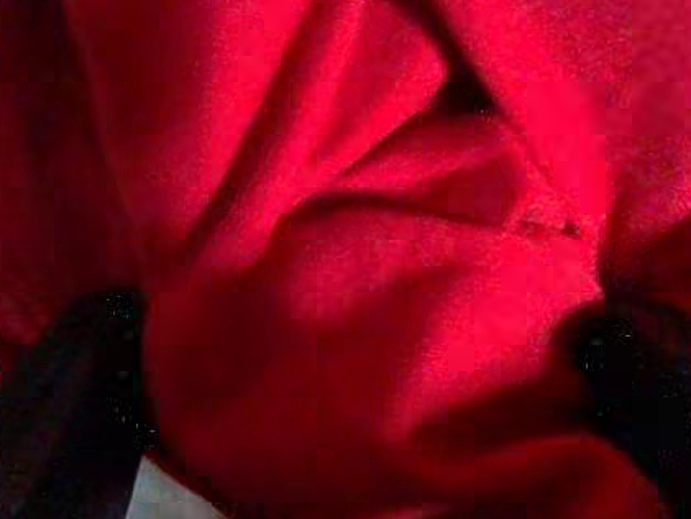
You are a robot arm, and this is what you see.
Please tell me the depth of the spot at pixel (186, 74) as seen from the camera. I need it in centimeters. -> Its depth is about 6.4 cm.
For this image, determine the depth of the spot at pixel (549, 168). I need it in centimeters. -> 8.2 cm, roughly.
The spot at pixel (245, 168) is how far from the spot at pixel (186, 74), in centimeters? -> It comes to 1.2 cm.
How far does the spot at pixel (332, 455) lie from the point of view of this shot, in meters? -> It's about 0.076 m away.
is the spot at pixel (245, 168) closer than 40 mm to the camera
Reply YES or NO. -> NO
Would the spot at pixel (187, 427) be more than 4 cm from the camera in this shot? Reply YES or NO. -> YES
